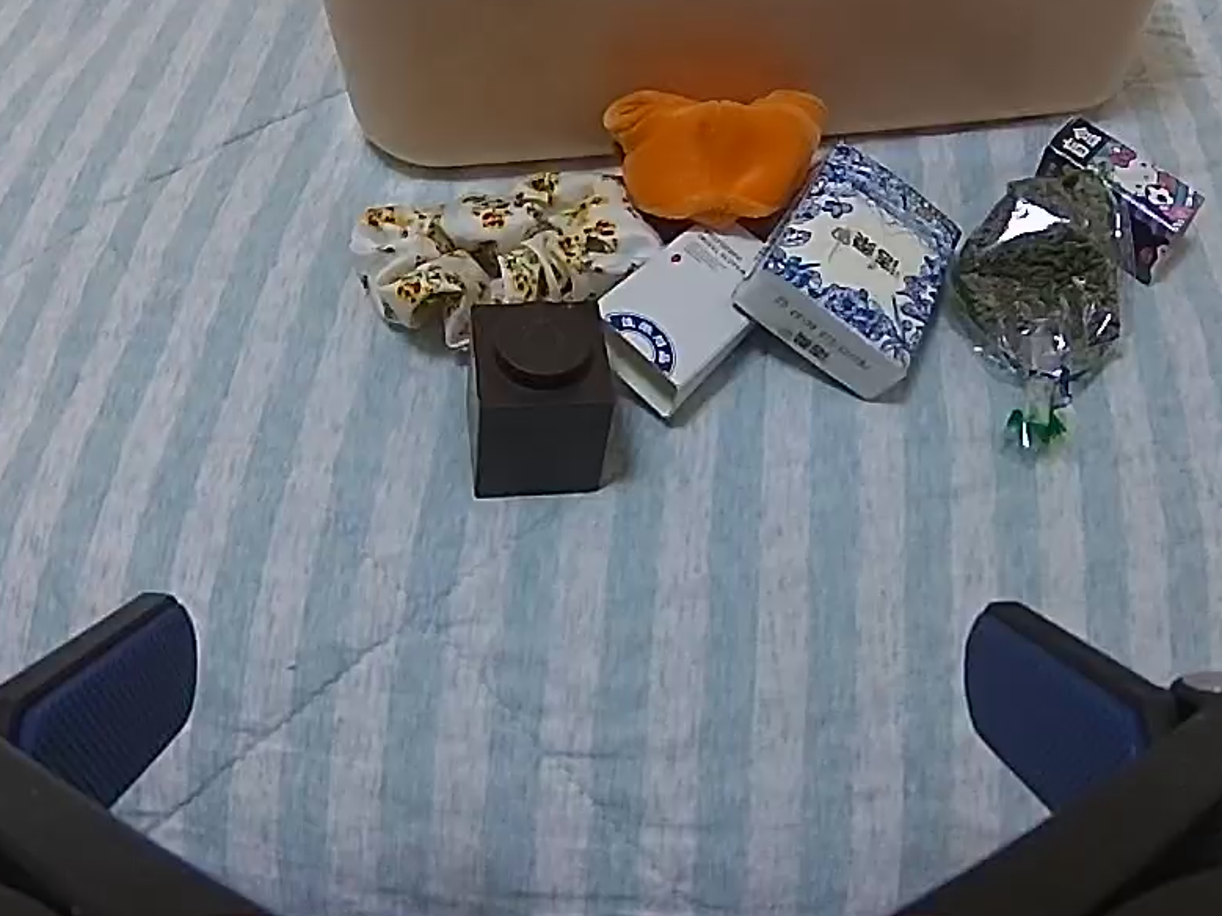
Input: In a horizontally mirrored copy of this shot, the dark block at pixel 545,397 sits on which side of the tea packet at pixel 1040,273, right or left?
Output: right
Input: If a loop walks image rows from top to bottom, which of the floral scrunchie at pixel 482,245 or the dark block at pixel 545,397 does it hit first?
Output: the floral scrunchie
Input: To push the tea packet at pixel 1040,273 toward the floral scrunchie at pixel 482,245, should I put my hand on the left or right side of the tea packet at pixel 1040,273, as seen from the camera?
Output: right
